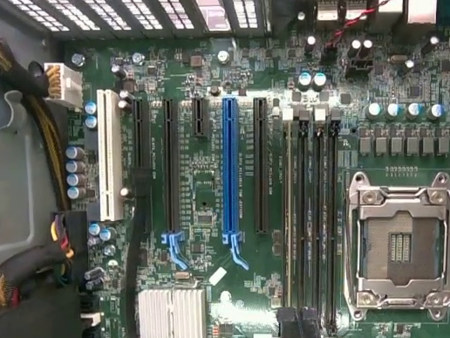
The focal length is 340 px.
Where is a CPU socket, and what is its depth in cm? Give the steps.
Pixel: (400, 228)
Edges: (399, 187), (399, 308)
Span in pixels = 308 - 187 = 121 px
Actual span ≈ 8.4 cm
Distance = focal length × actual span / span in pixels = 340 × 8.4 / 121 = 23.6 cm
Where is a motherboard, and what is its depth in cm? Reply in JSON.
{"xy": [346, 178], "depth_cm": 23.7}
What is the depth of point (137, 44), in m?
0.236
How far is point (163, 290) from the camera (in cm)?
24.2
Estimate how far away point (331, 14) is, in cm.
21.6
